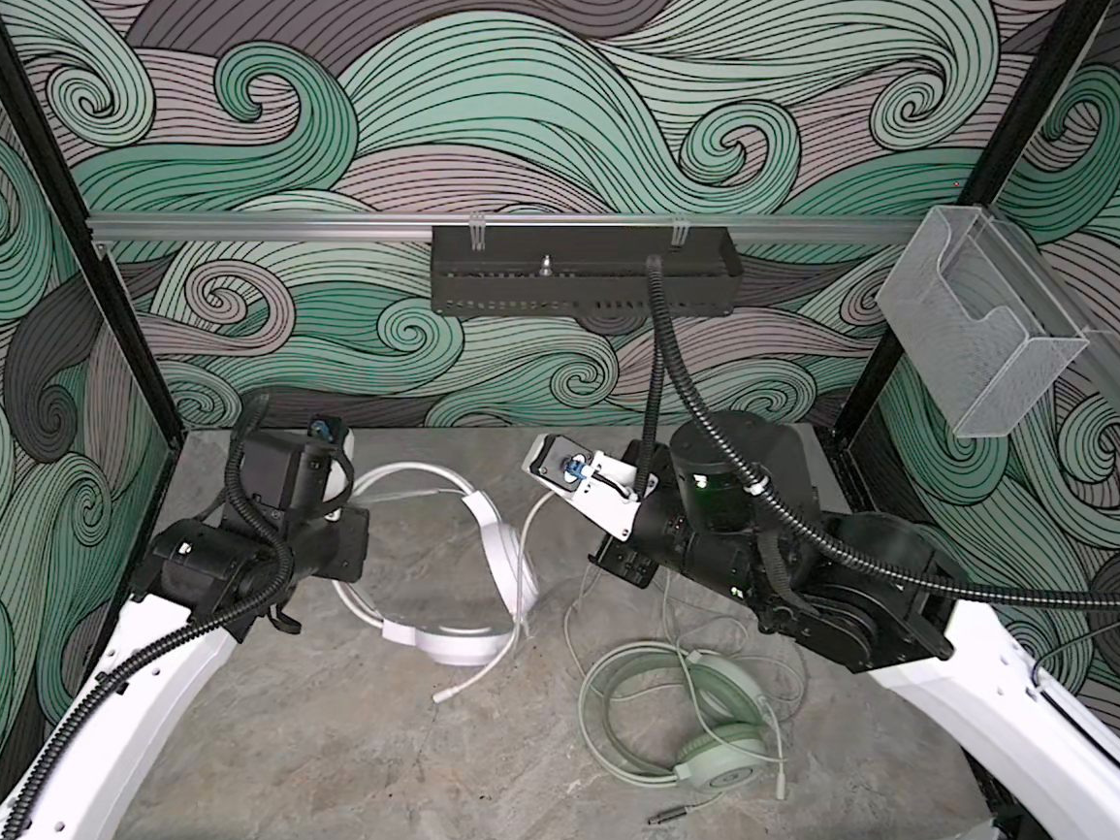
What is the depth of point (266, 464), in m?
0.522
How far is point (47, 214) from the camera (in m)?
0.931
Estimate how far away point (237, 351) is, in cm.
117.8
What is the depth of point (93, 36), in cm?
81.8
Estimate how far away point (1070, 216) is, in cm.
82.5
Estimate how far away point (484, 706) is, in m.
0.919
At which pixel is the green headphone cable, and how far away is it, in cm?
(591, 688), 93.1 cm
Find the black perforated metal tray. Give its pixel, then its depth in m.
(595, 271), 0.980 m
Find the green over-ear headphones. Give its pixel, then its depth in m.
(726, 753), 0.786 m
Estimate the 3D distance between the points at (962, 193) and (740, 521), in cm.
85.7
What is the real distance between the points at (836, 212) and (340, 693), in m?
0.952
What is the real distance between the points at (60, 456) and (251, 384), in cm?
33.4
